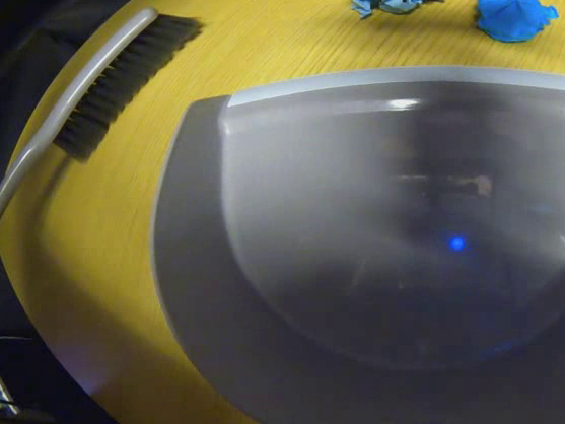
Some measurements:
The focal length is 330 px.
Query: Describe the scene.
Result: A large grey dustpan lies on a yellowish wood-grain surface, with a grey-handled brush with dark bristles at the upper left. Crumpled blue pieces sit near the top edge. A small blue light spot shows on the dustpan, and the area beyond the surface on the left is dark.
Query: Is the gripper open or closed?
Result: Can't tell; no gripper is clearly visible.
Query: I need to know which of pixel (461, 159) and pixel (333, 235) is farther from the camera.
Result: pixel (333, 235)
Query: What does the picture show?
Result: A grey dustpan and a brush on a wooden surface, with some crumpled blue pieces nearby.
